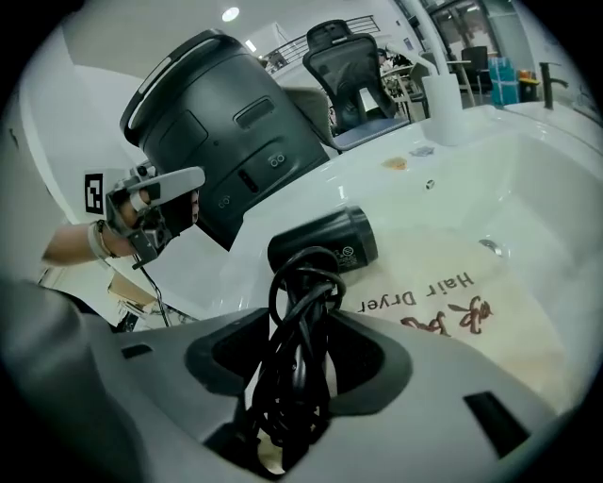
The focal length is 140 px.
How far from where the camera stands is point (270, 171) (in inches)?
16.81

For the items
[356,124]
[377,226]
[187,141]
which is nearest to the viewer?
[377,226]

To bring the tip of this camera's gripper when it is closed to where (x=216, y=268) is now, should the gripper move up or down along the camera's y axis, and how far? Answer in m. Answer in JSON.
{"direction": "down", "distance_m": 0.046}

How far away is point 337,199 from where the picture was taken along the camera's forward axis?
215mm

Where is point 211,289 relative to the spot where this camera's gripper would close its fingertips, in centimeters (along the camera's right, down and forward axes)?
(-28.9, 10.7, 30.5)

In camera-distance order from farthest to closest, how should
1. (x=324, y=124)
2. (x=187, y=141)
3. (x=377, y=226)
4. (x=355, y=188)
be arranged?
(x=324, y=124), (x=187, y=141), (x=355, y=188), (x=377, y=226)

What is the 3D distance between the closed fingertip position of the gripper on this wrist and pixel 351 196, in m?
0.18

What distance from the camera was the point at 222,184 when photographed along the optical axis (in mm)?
419

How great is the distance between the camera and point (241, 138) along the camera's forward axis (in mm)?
351

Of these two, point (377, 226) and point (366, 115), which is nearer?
point (377, 226)

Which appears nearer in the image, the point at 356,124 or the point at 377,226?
the point at 377,226

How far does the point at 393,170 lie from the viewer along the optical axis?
18.6 centimetres

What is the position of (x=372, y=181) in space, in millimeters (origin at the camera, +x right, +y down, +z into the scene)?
(109, -91, 197)

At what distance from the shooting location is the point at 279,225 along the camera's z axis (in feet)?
0.80

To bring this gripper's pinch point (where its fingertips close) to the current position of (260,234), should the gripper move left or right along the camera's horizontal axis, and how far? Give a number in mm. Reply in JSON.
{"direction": "left", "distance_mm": 67}

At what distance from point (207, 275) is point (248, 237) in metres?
0.29

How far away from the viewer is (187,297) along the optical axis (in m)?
0.33

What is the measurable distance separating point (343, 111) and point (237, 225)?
1052 mm

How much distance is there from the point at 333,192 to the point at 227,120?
1.274 ft

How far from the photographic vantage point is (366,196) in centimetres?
19.6

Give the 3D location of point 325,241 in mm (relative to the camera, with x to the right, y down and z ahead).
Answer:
(18, 1, 106)

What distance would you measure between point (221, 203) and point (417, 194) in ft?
1.76

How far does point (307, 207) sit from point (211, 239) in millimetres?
421

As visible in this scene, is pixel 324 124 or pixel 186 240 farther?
pixel 324 124

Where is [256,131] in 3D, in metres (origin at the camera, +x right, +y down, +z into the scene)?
(-0.132, -0.322, 0.352)

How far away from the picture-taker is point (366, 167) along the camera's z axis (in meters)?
0.21

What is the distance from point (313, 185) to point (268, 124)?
28.8cm
